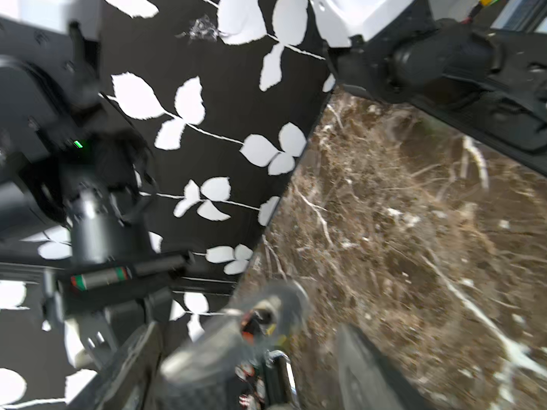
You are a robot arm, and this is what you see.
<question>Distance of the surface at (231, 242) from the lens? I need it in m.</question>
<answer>0.784</answer>
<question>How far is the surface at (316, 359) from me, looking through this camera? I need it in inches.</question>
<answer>16.9</answer>
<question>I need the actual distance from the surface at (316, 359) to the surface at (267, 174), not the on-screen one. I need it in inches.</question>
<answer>15.6</answer>
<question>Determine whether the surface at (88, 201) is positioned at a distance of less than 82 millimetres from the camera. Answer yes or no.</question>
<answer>No.</answer>
